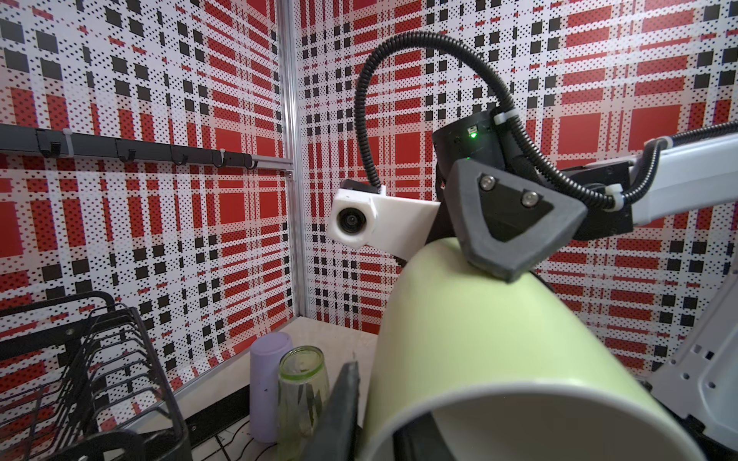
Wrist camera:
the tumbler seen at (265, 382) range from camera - 390 mm
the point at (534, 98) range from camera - 546 mm
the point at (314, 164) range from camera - 800 mm
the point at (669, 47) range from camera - 457 mm
